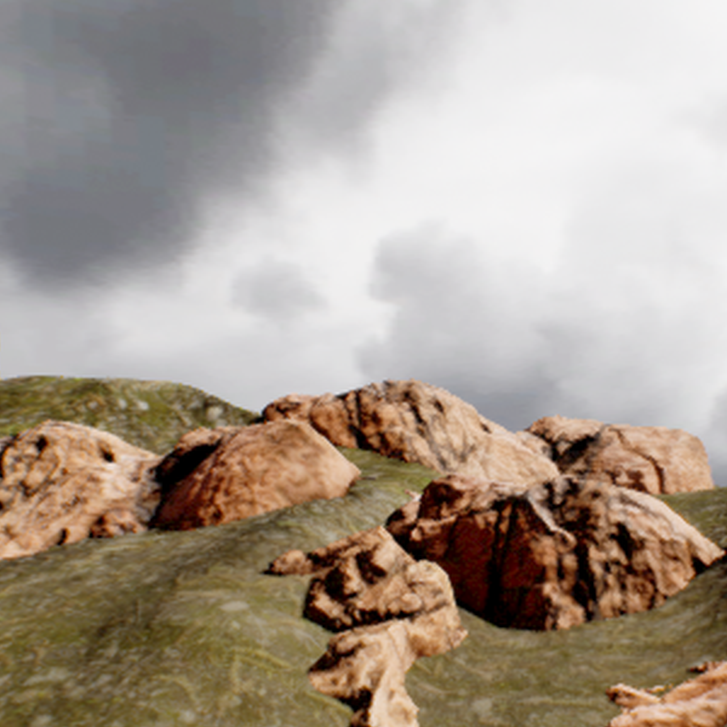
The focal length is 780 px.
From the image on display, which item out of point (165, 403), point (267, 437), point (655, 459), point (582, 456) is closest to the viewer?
point (267, 437)

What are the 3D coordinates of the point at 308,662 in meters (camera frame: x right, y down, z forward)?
(-1.37, 8.52, 21.94)

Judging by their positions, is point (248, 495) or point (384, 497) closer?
point (248, 495)

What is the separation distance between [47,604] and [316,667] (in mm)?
11198

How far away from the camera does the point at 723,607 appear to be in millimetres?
23179

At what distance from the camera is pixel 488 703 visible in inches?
797

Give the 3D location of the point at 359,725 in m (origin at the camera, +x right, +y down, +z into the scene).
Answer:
(0.01, 9.02, 18.87)

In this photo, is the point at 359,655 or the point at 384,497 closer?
the point at 359,655

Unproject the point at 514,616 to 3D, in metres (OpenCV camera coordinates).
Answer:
(5.53, 9.24, 26.79)

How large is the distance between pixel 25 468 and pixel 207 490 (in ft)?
42.1

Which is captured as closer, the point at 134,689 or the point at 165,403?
the point at 134,689

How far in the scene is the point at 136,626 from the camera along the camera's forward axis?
933 inches

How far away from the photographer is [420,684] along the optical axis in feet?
71.1

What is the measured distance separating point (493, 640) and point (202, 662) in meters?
9.59

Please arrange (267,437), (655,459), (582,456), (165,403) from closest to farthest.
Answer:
(267,437)
(655,459)
(582,456)
(165,403)

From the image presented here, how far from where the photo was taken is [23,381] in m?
72.8

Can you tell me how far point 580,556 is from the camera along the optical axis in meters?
27.4

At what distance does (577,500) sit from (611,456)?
116 ft

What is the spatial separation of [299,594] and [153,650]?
195 inches

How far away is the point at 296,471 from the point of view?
3782cm

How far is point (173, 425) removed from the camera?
215 feet

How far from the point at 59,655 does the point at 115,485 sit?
1888 centimetres

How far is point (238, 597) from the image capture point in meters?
25.0
